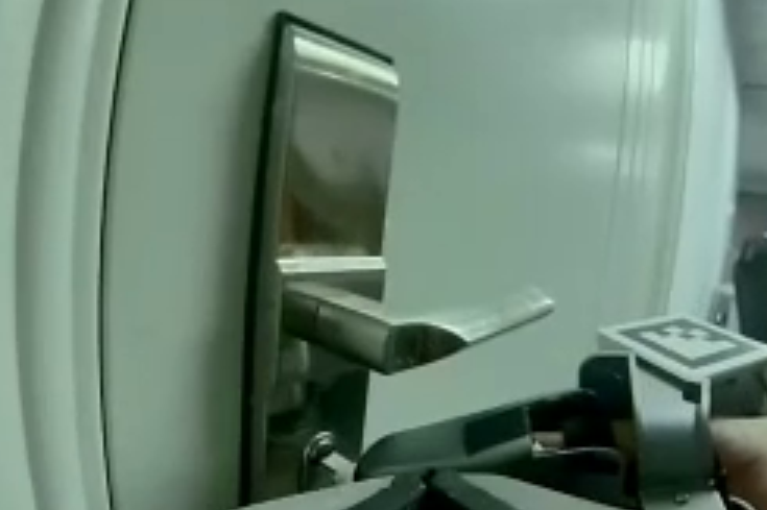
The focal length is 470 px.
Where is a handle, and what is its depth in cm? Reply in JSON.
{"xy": [342, 320], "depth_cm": 19.0}
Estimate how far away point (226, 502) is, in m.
0.20
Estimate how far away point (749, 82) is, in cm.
283.3
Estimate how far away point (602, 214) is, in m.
0.54
